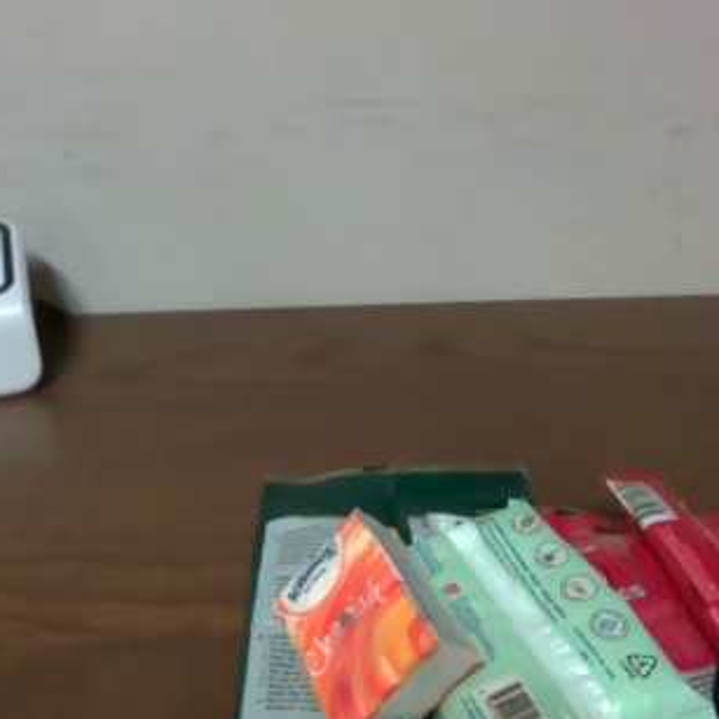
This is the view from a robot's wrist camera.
Please work out how wide the orange tissue pack at (373, 631) is. Report lengths in centimeters. Round it. Tell me briefly.

5 centimeters

How far back from the lens is the mint pack at (549, 645) in centimeters? Round it. Tell me briefly.

Roughly 26 centimeters.

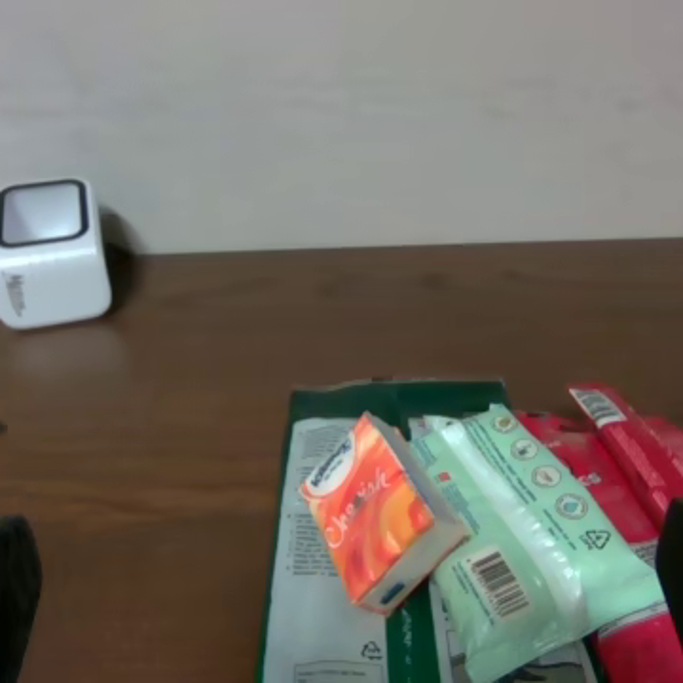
Please work out how wide the orange pack is. Report lengths in centimeters. Round it. Tell me briefly.

5 centimeters

How far back from the lens is the white scanner in centimeters? Round it. Tell me briefly.

Roughly 46 centimeters.

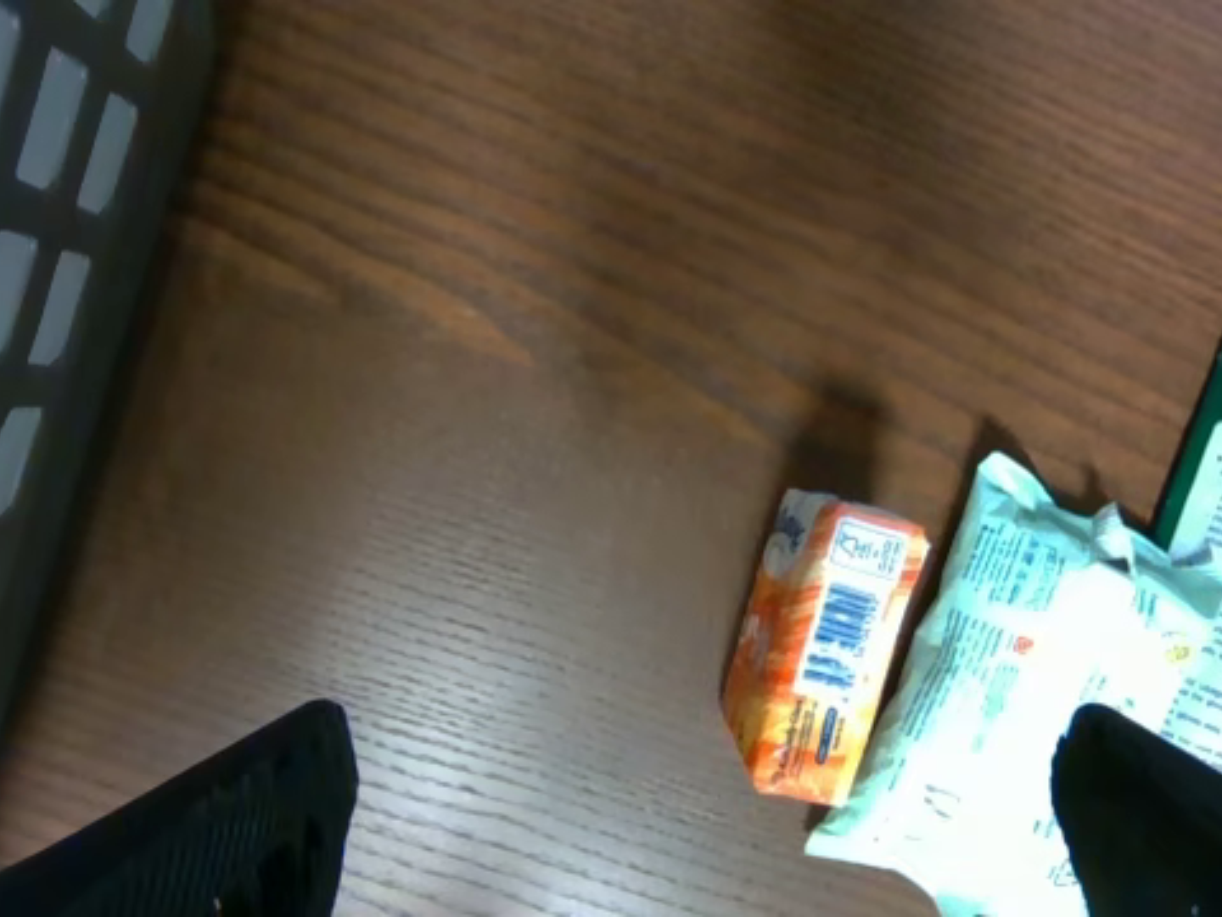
How far back from the lens is the small orange box in centimeters? Round it. Tell me briefly.

Roughly 20 centimeters.

